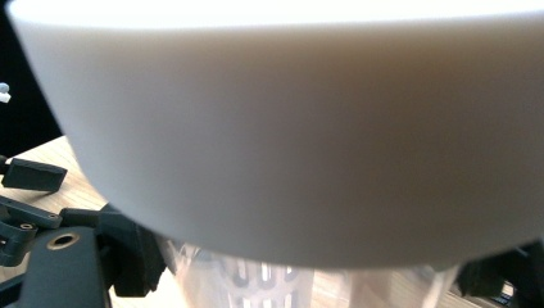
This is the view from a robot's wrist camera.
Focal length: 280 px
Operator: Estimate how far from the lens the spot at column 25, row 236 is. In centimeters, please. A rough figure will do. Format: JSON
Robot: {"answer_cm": 14}
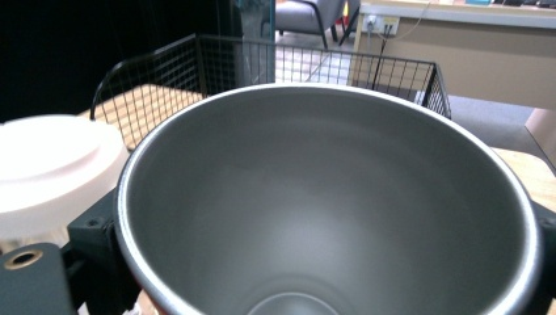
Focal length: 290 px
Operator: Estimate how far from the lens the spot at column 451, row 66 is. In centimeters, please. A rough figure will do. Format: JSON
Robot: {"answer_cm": 141}
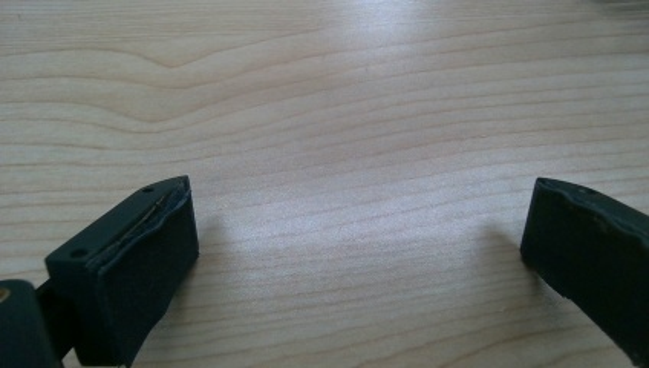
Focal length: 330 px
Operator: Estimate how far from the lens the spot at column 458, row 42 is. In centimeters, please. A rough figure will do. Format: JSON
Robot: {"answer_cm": 14}
